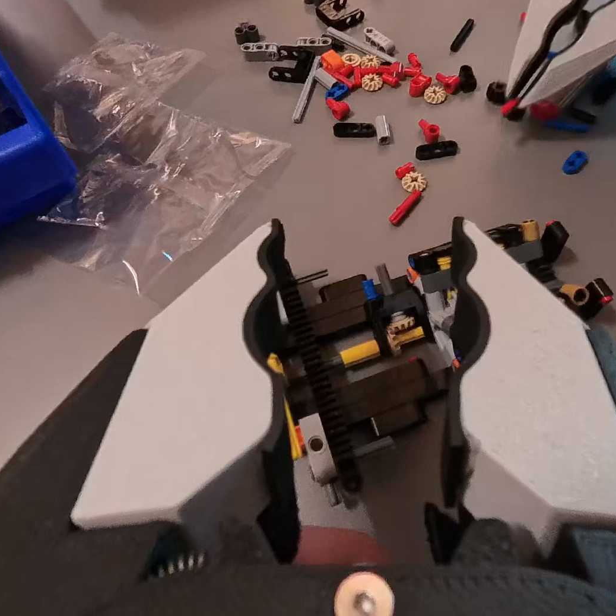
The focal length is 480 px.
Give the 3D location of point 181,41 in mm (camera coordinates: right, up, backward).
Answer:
(-80, 179, -318)

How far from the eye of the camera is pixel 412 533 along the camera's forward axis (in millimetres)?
180

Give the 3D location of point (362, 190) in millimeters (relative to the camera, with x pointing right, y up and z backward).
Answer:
(32, 64, -248)

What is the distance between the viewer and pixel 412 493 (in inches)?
7.31

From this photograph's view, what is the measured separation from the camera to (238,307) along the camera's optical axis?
0.329 ft

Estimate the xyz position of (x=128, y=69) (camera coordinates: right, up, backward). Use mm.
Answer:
(-105, 146, -296)

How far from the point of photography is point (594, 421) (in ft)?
0.228

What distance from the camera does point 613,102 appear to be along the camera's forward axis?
0.818 ft

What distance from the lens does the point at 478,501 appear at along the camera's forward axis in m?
0.070

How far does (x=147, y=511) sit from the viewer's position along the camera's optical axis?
0.221ft

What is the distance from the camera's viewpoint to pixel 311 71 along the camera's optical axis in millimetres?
285

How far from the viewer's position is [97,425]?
0.079m
